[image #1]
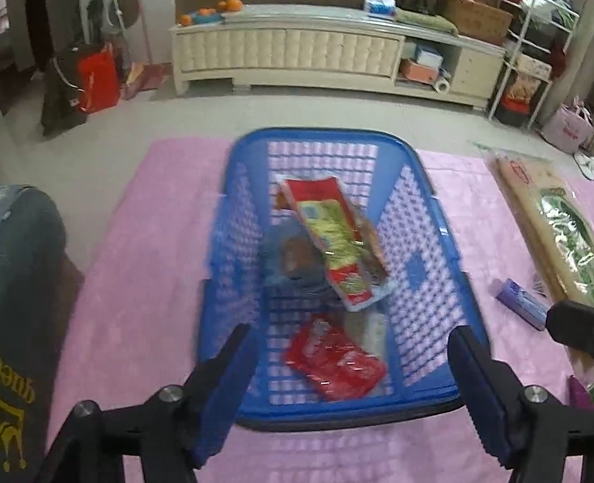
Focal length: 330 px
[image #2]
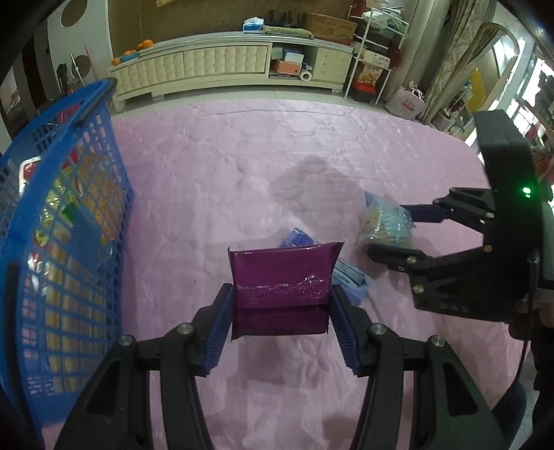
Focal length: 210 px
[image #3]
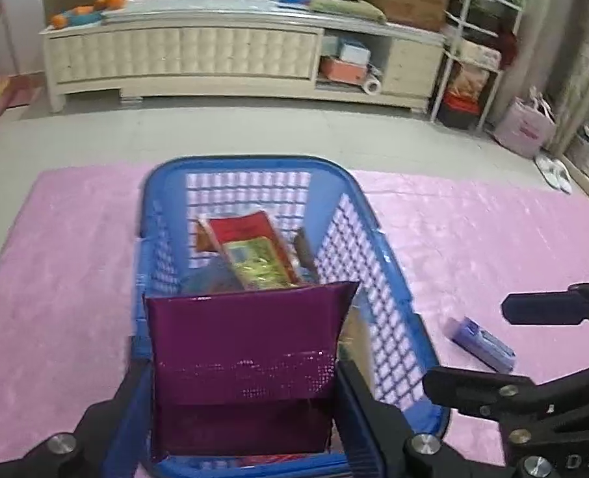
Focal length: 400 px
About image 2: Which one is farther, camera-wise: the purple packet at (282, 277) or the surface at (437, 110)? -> the surface at (437, 110)
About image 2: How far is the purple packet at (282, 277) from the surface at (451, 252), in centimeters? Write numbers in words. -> twenty-four centimetres
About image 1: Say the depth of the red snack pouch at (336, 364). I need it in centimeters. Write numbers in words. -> twenty-seven centimetres
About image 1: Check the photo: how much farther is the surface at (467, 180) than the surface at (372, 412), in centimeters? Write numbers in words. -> thirty-one centimetres
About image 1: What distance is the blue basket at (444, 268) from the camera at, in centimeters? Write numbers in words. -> twenty-two centimetres
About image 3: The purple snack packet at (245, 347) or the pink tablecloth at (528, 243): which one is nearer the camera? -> the purple snack packet
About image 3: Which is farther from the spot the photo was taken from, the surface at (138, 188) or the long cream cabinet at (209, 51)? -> the long cream cabinet at (209, 51)
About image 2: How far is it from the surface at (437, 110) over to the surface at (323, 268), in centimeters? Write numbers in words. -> two hundred four centimetres
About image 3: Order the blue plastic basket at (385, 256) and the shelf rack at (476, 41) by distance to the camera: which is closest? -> the blue plastic basket
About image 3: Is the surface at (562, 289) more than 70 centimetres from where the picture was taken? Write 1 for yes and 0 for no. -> 0
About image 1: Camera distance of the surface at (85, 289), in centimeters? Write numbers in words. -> thirty-three centimetres
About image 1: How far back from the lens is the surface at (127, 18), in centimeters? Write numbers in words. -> one hundred thirty-five centimetres
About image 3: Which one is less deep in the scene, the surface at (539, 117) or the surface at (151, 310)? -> the surface at (151, 310)
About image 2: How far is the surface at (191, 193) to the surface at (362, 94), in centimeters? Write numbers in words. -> one hundred fifty-nine centimetres
